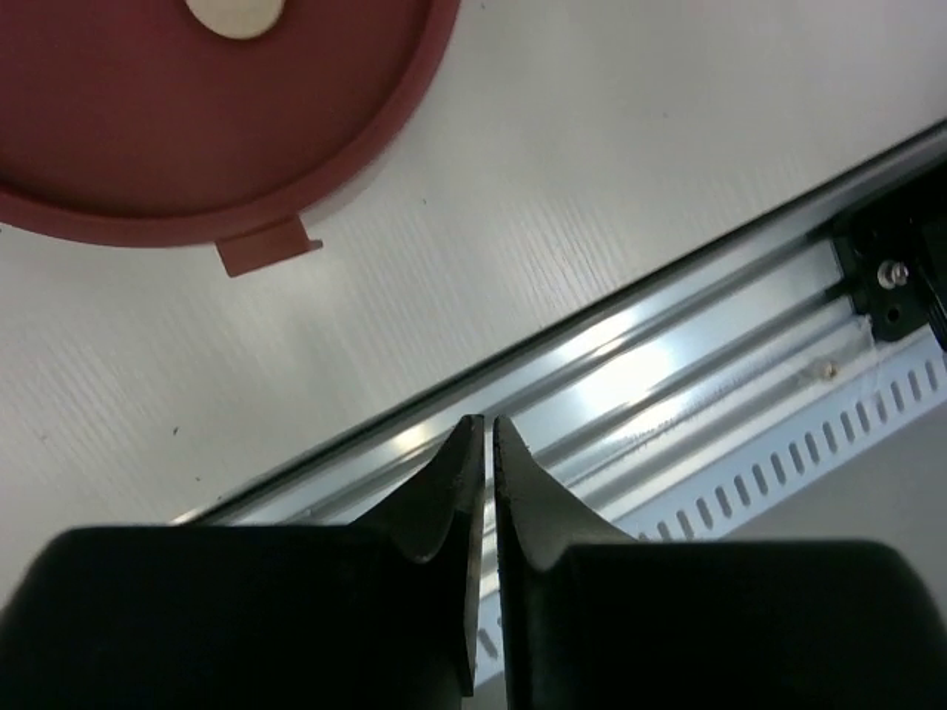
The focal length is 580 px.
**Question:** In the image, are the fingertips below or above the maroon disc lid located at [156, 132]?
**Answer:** In the image, the fingertips are below the maroon disc lid located at [156, 132].

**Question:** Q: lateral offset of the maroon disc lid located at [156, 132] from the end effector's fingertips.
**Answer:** 7.5 centimeters left or so.

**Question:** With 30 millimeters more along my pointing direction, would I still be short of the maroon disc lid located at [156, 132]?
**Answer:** Yes.

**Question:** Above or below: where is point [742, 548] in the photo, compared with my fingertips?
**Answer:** Point [742, 548] appears below the fingertips in the photo.

